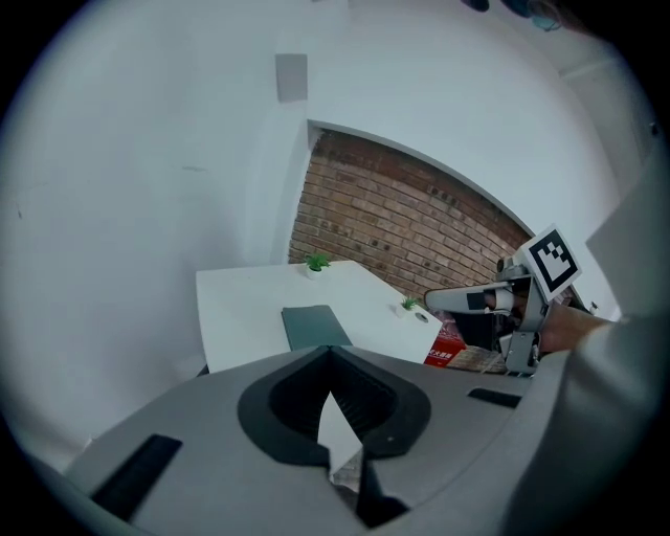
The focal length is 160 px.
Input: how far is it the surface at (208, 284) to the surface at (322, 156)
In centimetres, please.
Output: It comes to 85.0 cm.
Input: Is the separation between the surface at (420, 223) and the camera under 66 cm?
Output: no
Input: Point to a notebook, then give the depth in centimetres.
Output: (314, 326), 40.3 cm
